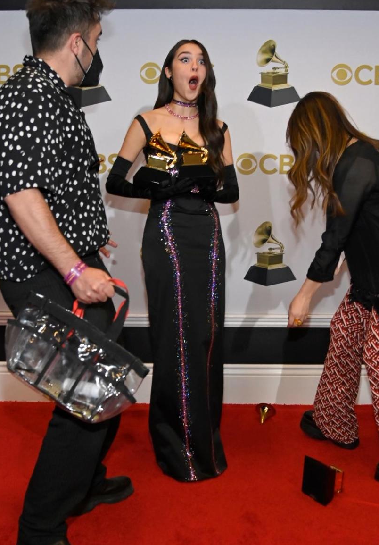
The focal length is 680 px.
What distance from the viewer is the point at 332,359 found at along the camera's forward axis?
9.97ft

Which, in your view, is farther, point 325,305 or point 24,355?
point 325,305

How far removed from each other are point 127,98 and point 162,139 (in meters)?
0.78

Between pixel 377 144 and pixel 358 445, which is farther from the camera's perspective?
pixel 358 445

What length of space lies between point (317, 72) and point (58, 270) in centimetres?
216

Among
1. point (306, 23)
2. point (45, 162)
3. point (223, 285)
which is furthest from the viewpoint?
point (306, 23)

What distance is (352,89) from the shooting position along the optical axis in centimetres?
354

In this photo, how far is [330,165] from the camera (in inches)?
101

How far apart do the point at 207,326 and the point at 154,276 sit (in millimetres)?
299

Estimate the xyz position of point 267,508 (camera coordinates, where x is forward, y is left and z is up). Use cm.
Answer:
(259, -29, -89)

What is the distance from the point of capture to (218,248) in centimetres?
289

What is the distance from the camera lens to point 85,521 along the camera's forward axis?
2493 millimetres

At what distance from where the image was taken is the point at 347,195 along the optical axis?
2.54 metres

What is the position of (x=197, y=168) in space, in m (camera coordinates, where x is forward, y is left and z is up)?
(2.88, -0.03, 0.44)

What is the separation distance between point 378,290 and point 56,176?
4.54 feet

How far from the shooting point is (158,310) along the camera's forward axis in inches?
112

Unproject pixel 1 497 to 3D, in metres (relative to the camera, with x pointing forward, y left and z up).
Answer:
(2.68, 0.73, -0.87)

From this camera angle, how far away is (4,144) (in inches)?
74.3

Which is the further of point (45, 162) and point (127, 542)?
point (127, 542)

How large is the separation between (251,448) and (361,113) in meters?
1.80

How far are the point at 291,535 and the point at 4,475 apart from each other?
3.98ft

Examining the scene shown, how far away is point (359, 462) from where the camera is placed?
9.76 ft

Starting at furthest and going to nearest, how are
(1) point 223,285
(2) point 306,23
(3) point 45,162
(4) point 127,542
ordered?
(2) point 306,23
(1) point 223,285
(4) point 127,542
(3) point 45,162
